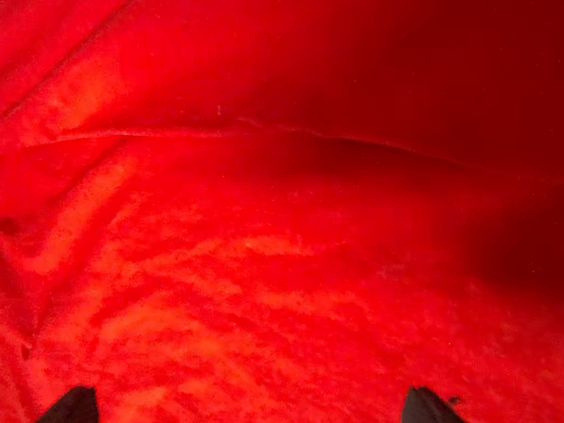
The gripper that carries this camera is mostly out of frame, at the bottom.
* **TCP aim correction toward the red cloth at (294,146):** Right: 1.7 cm, up: 3.9 cm
